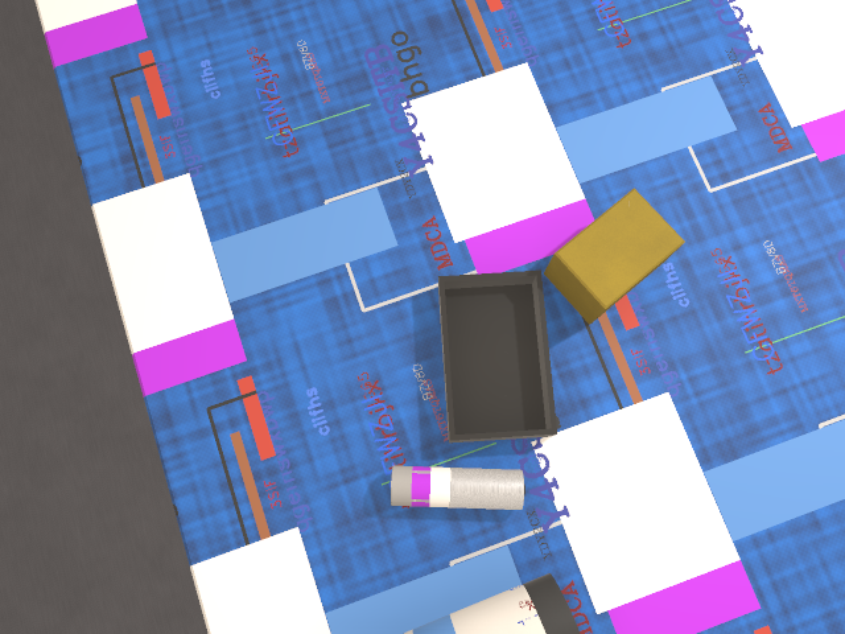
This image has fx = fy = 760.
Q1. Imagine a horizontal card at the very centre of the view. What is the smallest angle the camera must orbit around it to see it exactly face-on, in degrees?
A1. 13 deg.

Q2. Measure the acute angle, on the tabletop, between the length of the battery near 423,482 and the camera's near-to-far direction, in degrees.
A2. 87 deg.

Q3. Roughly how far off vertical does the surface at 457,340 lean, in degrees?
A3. 90 deg.

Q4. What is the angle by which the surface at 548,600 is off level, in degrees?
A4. 42 deg.

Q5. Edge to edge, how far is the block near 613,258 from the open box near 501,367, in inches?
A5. 0.2 inches.

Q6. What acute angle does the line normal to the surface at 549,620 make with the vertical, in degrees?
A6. 21 deg.

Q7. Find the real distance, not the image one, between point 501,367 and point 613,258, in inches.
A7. 3.4 inches.

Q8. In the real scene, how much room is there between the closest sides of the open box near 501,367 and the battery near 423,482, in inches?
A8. 0.5 inches.

